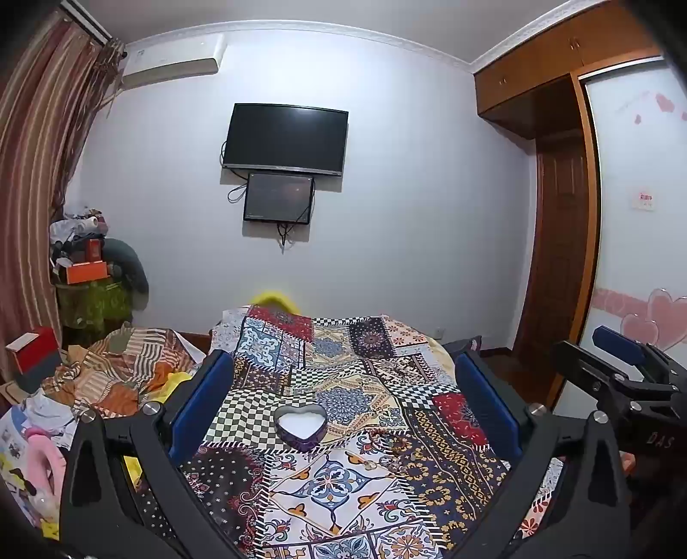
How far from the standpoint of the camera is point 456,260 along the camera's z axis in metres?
1.83

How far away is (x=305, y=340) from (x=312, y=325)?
0.436 ft

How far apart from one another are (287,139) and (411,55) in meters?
1.26

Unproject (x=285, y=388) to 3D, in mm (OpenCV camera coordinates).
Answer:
(-147, 279, 609)

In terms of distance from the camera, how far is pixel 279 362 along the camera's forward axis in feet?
2.36

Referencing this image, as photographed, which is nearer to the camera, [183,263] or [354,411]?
[354,411]

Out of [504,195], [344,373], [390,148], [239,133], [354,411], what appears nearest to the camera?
[354,411]

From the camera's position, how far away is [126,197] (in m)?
1.29

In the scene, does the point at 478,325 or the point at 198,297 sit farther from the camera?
the point at 478,325

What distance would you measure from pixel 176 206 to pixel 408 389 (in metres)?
1.65

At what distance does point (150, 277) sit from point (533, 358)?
9.852 ft

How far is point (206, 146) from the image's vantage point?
1.37 meters

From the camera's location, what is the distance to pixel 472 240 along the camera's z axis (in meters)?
1.83

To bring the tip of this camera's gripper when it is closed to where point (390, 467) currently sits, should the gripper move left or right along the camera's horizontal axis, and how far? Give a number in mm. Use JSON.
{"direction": "right", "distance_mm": 70}

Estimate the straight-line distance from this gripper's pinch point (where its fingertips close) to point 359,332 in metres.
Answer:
0.90

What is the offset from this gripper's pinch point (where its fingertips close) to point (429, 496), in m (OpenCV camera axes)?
(0.107, 0.242, 0.103)

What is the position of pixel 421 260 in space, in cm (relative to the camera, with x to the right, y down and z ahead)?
(53.2, -11.3, 177.9)

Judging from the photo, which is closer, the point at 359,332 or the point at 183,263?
the point at 359,332

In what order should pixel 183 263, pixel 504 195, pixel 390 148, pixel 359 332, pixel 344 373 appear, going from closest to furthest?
pixel 344 373 < pixel 359 332 < pixel 183 263 < pixel 390 148 < pixel 504 195

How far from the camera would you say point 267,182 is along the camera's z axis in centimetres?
143.0

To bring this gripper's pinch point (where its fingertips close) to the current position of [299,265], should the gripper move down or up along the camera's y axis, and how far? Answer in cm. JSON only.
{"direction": "up", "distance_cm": 10.5}

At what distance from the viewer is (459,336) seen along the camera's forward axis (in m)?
1.98

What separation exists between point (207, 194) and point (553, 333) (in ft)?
8.77

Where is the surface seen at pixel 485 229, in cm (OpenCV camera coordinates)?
(110.9, -37.0, 183.7)

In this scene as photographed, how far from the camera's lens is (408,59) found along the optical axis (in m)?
1.48

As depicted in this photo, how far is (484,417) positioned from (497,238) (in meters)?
2.18

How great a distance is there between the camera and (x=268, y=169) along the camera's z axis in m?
1.43
